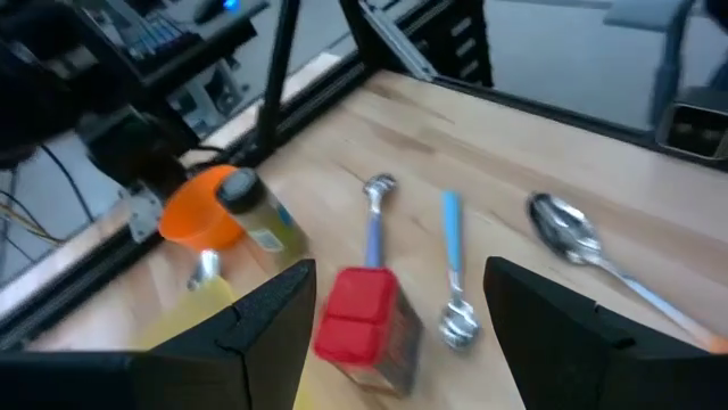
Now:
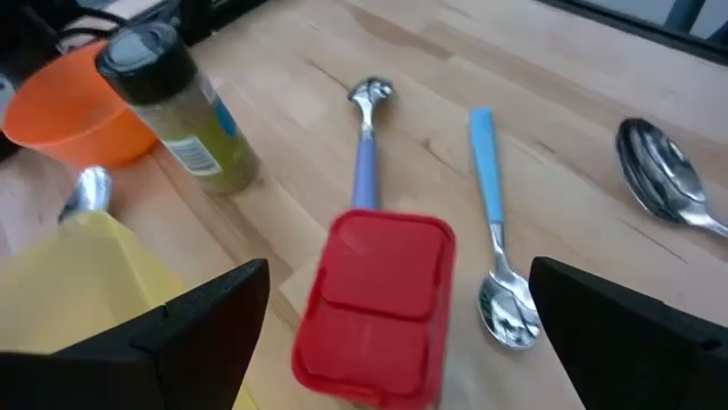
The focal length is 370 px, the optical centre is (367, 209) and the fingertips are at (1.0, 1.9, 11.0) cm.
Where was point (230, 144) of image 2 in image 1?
[288, 231]
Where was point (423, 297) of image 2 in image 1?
[376, 310]
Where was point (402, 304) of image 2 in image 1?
[366, 314]
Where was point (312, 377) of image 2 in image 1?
[322, 352]
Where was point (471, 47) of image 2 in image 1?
[450, 144]
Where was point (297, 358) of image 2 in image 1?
[316, 343]
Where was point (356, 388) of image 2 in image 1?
[341, 354]
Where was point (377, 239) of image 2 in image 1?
[357, 282]
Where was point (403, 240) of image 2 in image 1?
[369, 282]
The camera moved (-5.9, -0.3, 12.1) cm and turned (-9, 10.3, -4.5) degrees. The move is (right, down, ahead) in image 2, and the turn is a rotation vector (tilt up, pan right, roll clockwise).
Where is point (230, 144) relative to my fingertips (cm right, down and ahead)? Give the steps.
In image 1: (288, 231)
Lens distortion: small
Without the rotation = (288, 231) rotated by (9, -10.3, 4.5) degrees = (215, 163)
Shift in y = 163 - 144 = 19 px
Pixels from centre = 163 - 209 = -46 px
Depth = (focal length × move down - pixels from centre × move ahead) / shift = (370 × (-0.3) - (-46) × 12.1) / 19 = (-111 - (-556.6)) / 19 = 445.6 / 19 = 23.5 cm
Right of the camera = (x - centre x) × depth / focal length = (230 - 367) × 23.5 / 370 = -8.7 cm
Down from the camera = (y - centre y) × depth / focal length = (144 - 209) × 23.5 / 370 = -4.1 cm
From the fingertips = (right, down, depth) - fingertips = (-8.7, -4.1, 23.5) - (1.0, 1.9, 11.0) = (-9.7, -6.0, 12.5) cm
Would closing now pinch that exact spot? no
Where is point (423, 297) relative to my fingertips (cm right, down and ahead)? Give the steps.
In image 1: (376, 310)
Lens distortion: small
Without the rotation = (376, 310) rotated by (9, -10.3, 4.5) degrees = (304, 248)
Shift in x = 304 - 423 = -119 px
Pixels from centre = 304 - 367 = -63 px
Depth = (focal length × move right - pixels from centre × move ahead) / shift = (370 × (-5.9) - (-63) × 12.1) / (-119) = (-2183 - (-762.3)) / (-119) = -1420.7 / (-119) = 11.9 cm
Right of the camera = (x - centre x) × depth / focal length = (423 - 367) × 11.9 / 370 = 1.8 cm
Down from the camera = (y - centre y) × depth / focal length = (297 - 209) × 11.9 / 370 = 2.8 cm
From the fingertips = (right, down, depth) - fingertips = (1.8, 2.8, 11.9) - (1.0, 1.9, 11.0) = (0.8, 0.9, 0.9) cm
Would closing now pinch that exact spot? maybe
